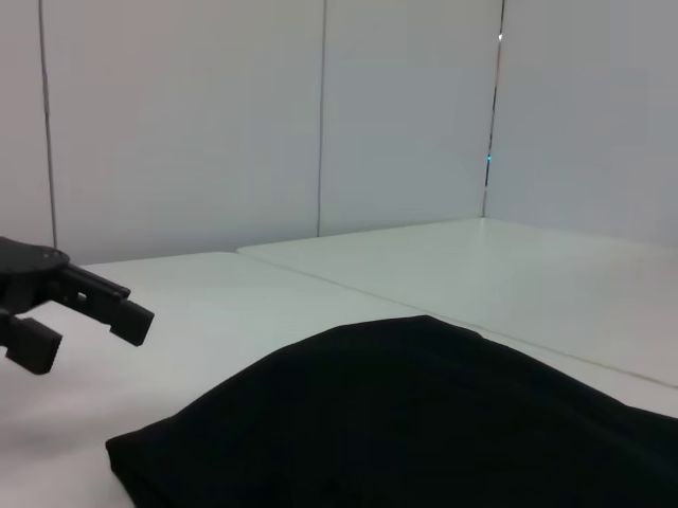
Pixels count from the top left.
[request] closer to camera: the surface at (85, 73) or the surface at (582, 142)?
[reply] the surface at (85, 73)
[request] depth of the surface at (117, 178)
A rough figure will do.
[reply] 84 centimetres
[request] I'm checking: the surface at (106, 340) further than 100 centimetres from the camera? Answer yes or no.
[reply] no
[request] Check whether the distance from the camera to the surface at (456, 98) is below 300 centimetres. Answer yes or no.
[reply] yes
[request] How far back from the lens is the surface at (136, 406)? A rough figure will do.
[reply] 40 centimetres
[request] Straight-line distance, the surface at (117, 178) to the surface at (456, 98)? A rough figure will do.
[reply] 63 centimetres
